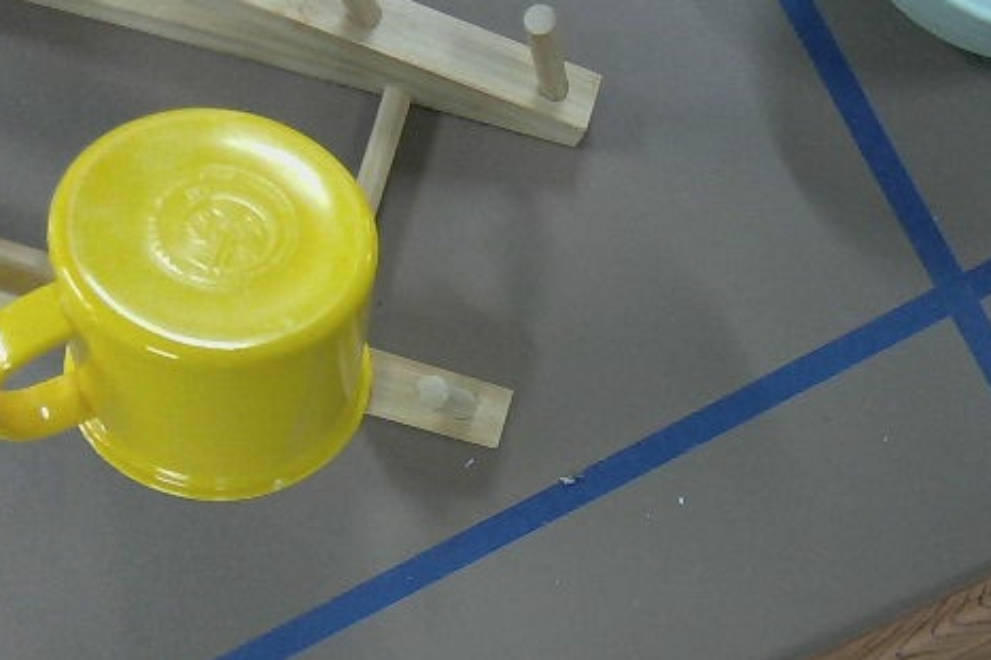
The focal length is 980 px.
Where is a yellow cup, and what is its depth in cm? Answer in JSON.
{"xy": [215, 242], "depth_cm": 20.6}
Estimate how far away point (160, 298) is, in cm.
19.9
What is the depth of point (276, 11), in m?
0.276
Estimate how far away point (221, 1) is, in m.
0.276
